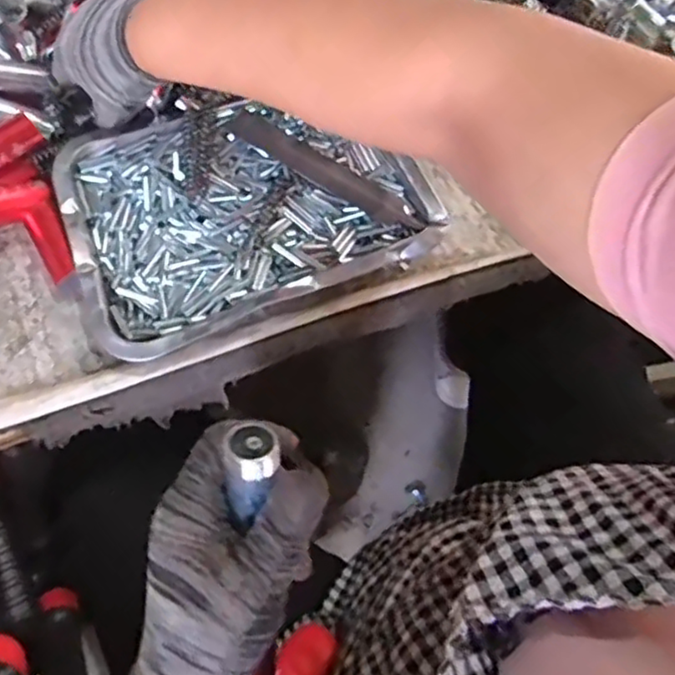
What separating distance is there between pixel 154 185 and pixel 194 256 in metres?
0.062

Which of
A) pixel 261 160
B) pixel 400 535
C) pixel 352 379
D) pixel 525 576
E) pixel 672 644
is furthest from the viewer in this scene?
pixel 352 379

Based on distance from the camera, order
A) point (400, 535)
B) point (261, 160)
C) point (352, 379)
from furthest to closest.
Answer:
point (352, 379) → point (400, 535) → point (261, 160)

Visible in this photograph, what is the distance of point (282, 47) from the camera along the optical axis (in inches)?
13.31

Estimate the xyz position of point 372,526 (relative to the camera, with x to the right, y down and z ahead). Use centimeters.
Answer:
(4.0, 26.3, 103.3)

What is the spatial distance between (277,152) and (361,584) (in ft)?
1.085

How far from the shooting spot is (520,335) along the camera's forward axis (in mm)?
546

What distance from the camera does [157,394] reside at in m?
0.453

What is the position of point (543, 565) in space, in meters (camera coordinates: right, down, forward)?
(0.073, 0.082, 0.280)

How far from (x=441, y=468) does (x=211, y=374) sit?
0.686 meters

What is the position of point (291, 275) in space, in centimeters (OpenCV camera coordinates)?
(-3.4, -4.6, 46.4)

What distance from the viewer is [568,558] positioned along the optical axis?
275 mm

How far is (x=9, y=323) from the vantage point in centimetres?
43.2

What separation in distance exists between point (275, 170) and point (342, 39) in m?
0.167

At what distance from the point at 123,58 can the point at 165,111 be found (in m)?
0.088

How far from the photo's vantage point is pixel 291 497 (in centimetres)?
31.2

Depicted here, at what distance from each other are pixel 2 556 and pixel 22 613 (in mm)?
44

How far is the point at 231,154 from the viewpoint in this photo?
478 mm

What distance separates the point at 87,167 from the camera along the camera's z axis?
17.97 inches

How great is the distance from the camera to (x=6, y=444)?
414mm

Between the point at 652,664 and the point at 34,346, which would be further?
the point at 34,346

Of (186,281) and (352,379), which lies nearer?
(186,281)

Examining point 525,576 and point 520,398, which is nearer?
point 525,576
